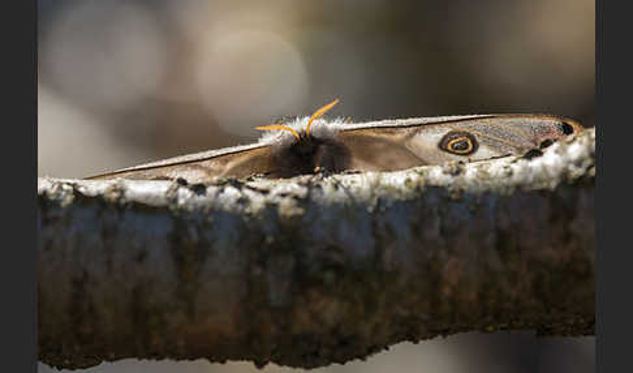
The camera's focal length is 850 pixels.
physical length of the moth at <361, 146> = 64 millimetres
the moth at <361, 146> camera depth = 115 millimetres
